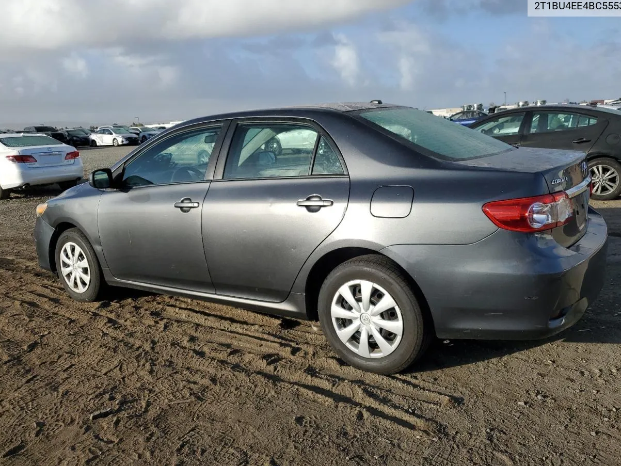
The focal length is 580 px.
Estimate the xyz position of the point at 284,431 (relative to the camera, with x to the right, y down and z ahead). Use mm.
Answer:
(-134, 1008, 2929)

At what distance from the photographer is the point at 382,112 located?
13.2 feet

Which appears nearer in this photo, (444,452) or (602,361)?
(444,452)

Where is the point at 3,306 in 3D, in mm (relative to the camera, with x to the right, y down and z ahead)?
(-2700, 645, 5104)

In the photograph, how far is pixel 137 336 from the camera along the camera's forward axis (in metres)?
4.30

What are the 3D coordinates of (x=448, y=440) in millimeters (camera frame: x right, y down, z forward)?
(666, 1003, 2772)

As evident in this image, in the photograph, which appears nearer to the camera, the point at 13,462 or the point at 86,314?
the point at 13,462

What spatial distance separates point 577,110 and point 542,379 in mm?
6744

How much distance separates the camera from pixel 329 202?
11.4 feet

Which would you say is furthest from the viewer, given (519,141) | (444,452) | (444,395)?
(519,141)

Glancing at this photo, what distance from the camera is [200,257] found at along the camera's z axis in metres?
4.12

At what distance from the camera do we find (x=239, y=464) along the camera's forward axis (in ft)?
8.76

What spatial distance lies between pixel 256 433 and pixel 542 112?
802 centimetres

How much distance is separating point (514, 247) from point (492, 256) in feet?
0.39

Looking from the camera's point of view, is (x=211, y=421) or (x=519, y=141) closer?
(x=211, y=421)

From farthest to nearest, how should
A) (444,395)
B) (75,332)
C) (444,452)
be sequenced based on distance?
(75,332), (444,395), (444,452)

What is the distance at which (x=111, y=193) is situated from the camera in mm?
4759

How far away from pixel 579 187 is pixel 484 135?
0.98m

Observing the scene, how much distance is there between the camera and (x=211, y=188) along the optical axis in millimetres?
4102

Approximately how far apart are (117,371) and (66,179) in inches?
408

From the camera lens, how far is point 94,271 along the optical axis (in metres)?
4.93

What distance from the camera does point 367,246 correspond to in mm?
3326

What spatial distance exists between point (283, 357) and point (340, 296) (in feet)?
2.13
